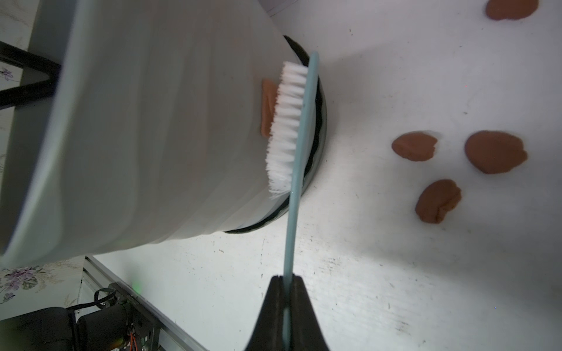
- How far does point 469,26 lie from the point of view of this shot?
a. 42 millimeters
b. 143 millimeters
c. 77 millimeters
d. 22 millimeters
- b
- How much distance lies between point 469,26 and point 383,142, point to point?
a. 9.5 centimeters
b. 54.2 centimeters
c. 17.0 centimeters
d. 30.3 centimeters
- a
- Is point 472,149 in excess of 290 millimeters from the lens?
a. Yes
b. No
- b
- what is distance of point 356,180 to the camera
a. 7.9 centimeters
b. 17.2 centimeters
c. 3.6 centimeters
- b
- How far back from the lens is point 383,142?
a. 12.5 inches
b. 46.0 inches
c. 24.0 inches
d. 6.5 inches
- d
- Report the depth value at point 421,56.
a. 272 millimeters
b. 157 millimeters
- b
